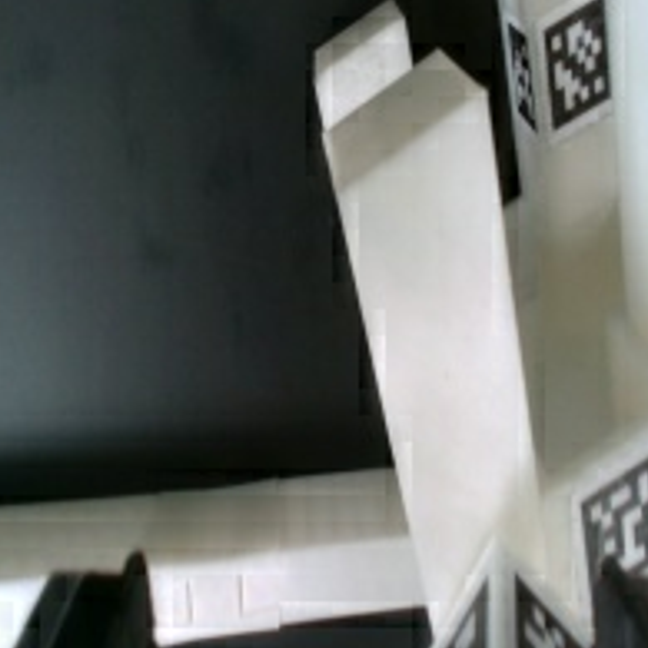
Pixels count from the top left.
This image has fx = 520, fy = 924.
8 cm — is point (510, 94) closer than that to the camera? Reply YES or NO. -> NO
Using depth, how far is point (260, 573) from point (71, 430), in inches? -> around 3.3 in
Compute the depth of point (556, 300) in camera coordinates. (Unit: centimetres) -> around 20.4 cm
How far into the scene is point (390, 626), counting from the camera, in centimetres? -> around 25.4 cm
